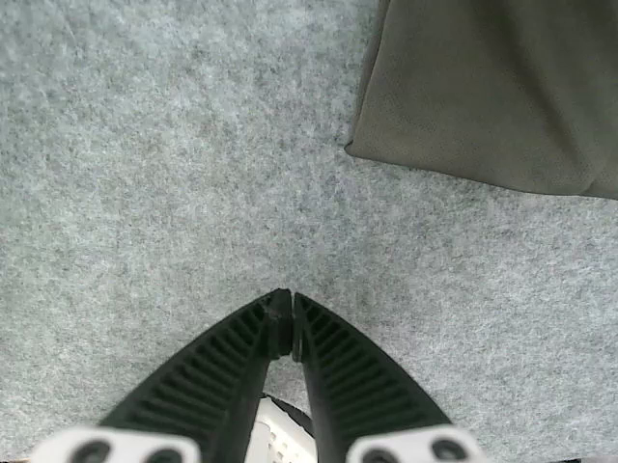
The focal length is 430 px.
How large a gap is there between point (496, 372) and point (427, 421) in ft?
0.659

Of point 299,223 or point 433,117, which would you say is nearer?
point 433,117

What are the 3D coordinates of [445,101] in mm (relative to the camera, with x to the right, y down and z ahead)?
(52, -54, 179)

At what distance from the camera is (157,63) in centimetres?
19.0

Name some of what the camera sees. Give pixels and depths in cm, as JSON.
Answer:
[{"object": "dark shirt", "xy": [492, 88], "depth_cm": 17.6}]

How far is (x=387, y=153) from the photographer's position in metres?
0.191

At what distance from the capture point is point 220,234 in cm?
22.4

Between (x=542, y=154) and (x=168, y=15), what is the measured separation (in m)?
0.168

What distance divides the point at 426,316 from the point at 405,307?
1.4cm

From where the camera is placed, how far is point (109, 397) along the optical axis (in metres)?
0.274

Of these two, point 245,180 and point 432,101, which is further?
point 245,180

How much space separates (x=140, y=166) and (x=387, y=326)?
155 millimetres

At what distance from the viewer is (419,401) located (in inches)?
3.45

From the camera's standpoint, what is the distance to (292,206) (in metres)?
0.217

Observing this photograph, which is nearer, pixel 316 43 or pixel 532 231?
pixel 316 43

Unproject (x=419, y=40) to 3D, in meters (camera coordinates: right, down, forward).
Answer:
(0.039, -0.075, 0.169)

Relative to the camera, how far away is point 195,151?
20.6 cm

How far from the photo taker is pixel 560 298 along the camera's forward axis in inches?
9.33
